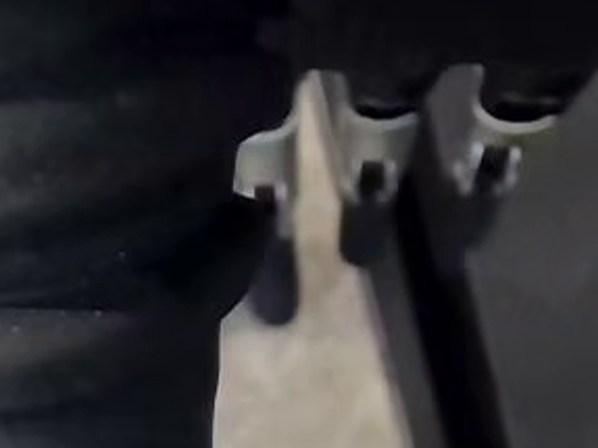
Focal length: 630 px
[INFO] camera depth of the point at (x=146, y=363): 6.3 centimetres
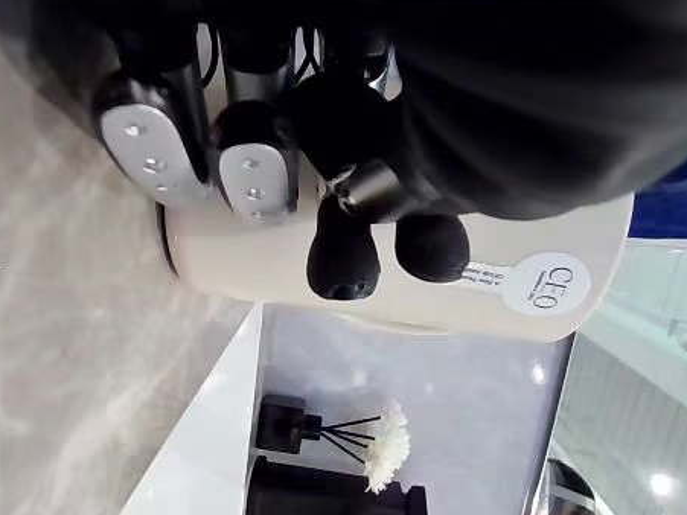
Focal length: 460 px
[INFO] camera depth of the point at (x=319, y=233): 10.0 centimetres
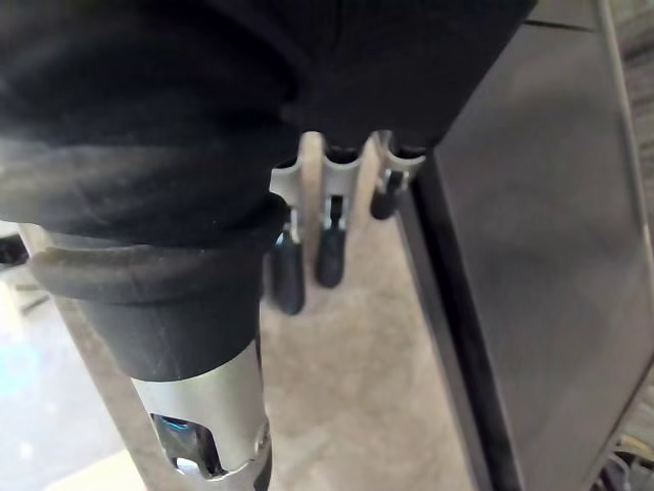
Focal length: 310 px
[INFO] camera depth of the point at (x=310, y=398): 17.9 centimetres
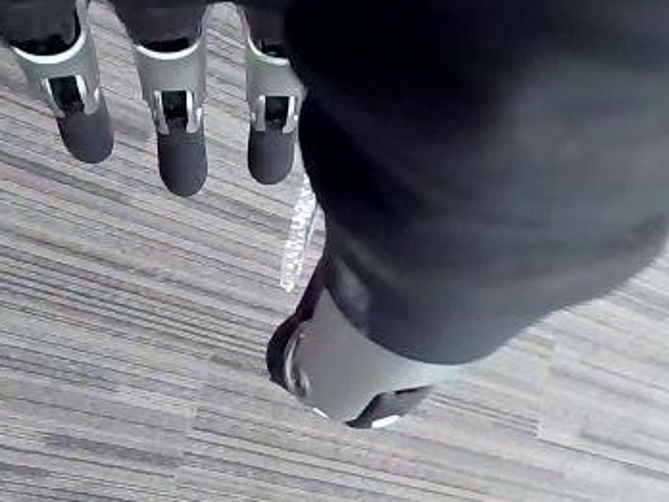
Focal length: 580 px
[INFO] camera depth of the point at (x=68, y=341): 50.5 centimetres
